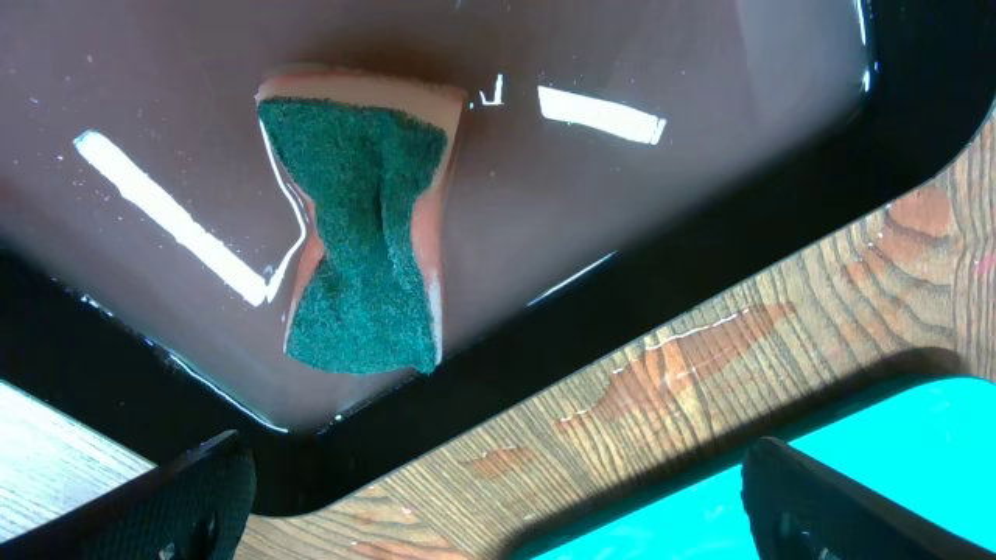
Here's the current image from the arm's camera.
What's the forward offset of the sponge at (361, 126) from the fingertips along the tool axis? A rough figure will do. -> Around 5cm
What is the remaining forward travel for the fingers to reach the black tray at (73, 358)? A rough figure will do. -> Around 6cm
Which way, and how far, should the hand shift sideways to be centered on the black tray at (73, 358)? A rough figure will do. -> 13cm to the left
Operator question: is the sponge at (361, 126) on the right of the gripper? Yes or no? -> No
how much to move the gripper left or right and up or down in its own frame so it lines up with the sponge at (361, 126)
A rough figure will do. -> 3cm to the left, 5cm up
